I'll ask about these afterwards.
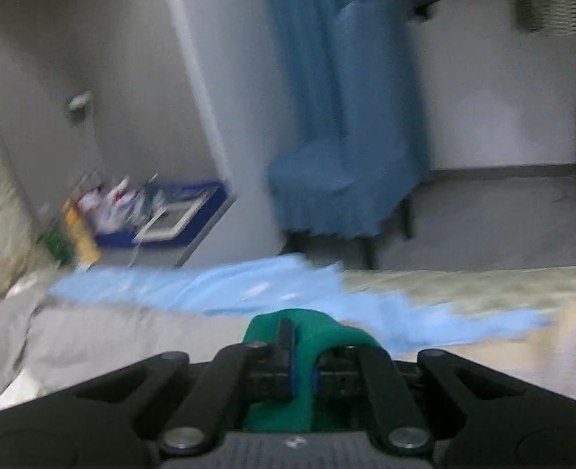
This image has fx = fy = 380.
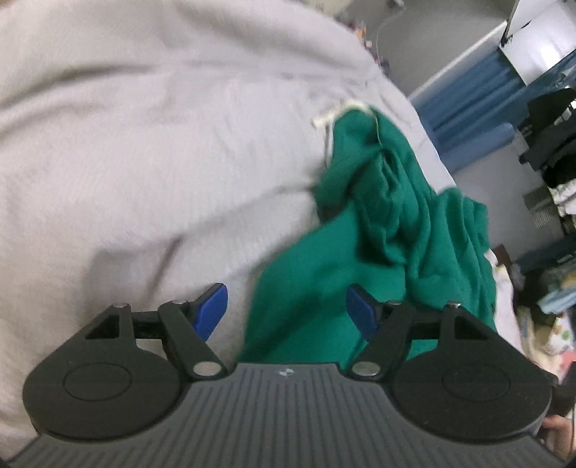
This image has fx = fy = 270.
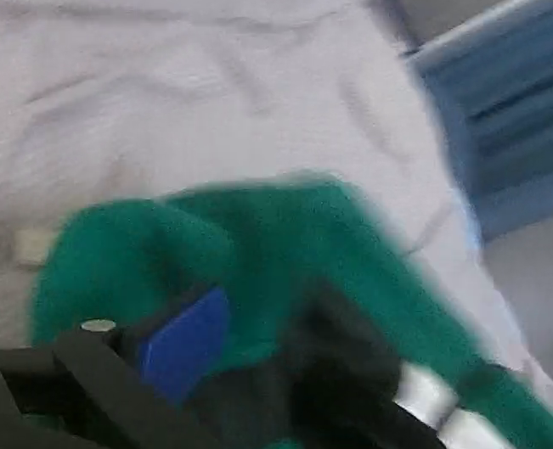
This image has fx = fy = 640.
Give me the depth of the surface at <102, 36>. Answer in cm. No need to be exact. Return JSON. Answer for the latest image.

{"result_cm": 33}

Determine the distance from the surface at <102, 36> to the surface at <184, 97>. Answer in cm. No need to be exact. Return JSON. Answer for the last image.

{"result_cm": 7}

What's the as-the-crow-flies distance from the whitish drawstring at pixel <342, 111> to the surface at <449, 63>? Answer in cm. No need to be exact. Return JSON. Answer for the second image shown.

{"result_cm": 118}

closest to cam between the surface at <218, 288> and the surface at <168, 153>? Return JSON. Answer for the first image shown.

{"result": "surface at <218, 288>"}

